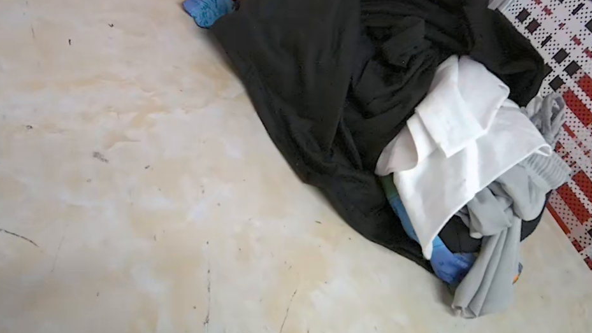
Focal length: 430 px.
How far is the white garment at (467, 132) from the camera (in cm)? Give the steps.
Real size ≈ 13.5 cm
Opposite edges: (398, 193), (507, 99)
Size in pixels = √((507 - 398)² + (193 - 99)²) = 144 px
Depth = focal length · real size / size in pixels = 430 · 13.5 / 144 = 40.3 cm
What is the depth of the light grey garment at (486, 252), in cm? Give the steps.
Real size ≈ 15.3 cm
Opposite edges: (459, 312), (531, 155)
Size in pixels = √((531 - 459)² + (312 - 155)²) = 173 px
Depth = focal length · real size / size in pixels = 430 · 15.3 / 173 = 38.0 cm
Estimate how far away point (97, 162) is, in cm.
29.9
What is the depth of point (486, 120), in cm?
38.5
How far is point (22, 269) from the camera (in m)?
0.23
